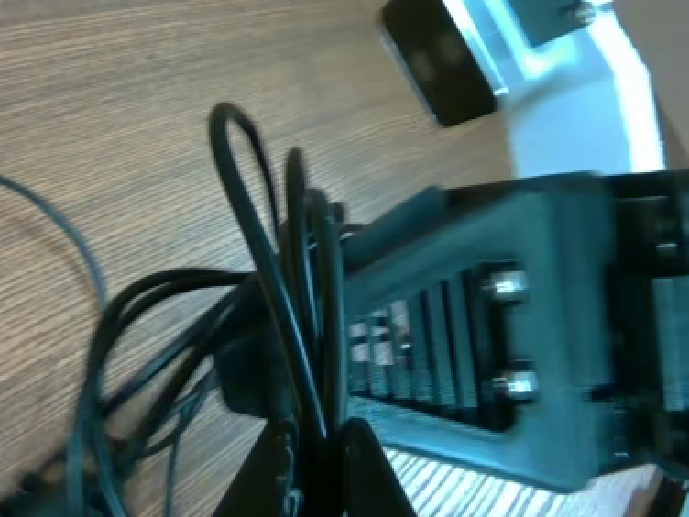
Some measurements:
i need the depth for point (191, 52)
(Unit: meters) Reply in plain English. Somewhere near 0.342 meters.
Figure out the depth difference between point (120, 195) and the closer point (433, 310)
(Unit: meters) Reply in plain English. 0.179 meters.
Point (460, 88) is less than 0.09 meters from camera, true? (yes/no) no
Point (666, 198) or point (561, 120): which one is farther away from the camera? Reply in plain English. Point (561, 120) sits farther back.
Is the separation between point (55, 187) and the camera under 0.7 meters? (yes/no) yes
